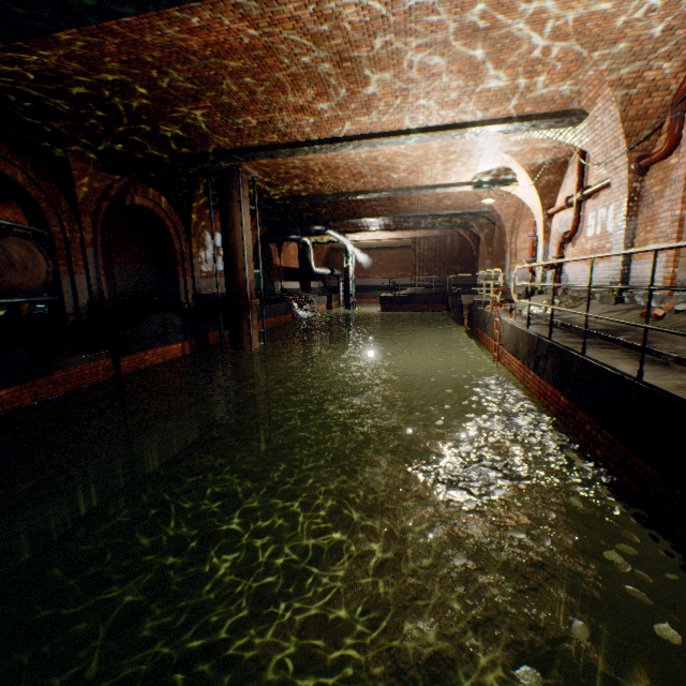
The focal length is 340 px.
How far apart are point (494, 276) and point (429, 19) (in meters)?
17.4

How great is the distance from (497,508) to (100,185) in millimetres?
13921

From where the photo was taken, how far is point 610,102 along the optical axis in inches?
251

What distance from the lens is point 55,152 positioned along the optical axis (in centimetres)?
860

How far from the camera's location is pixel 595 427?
14.2ft

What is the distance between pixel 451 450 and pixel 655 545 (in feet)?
29.2

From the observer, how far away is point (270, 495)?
1029cm

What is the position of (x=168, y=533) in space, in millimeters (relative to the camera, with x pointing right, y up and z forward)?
(-4340, -4741, 8547)

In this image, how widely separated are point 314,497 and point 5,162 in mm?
11727

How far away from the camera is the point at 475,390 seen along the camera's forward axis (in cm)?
1320

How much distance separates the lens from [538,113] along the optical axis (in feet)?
23.5

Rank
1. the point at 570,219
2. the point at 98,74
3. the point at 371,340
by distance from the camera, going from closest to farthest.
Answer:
the point at 98,74, the point at 570,219, the point at 371,340

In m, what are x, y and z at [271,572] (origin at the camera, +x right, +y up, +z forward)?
(-1.61, -5.20, 7.75)

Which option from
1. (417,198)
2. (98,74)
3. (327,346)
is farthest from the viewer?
(327,346)

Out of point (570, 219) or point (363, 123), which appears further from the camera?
point (570, 219)

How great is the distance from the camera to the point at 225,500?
995cm

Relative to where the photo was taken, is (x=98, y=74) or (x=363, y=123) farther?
(x=363, y=123)

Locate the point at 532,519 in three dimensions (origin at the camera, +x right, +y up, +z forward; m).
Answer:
(3.65, -3.40, 6.62)

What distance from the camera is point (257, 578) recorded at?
7621 millimetres

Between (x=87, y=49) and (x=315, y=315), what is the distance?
829 inches

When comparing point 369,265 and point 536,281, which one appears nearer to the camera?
point 536,281

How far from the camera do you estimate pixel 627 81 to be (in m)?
6.03

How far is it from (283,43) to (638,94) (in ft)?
20.7
